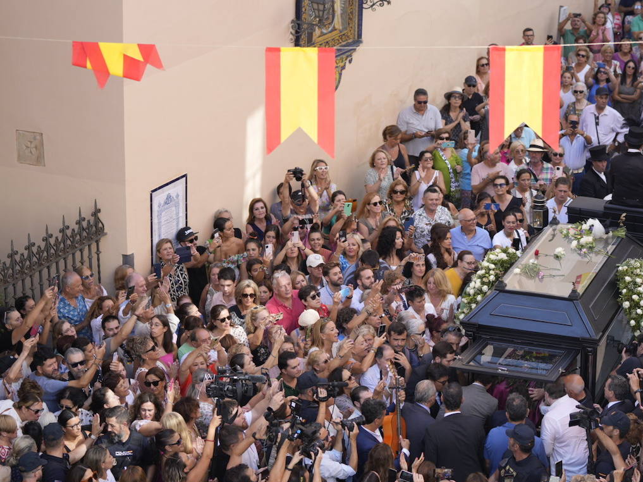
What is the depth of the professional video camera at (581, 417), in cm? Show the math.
Edges: (569, 419), (599, 419)
Physical span ≈ 18.3 cm
Apparent span = 599 - 569 = 30 px
Focal length ≈ 2280 px
Depth = focal length * physical span / apparent span = 2280 * 18.3 / 30 = 1390.8 cm
